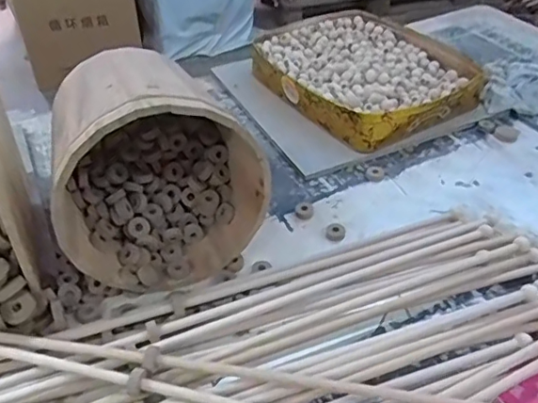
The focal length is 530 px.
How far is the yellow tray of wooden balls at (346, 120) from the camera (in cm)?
97.9
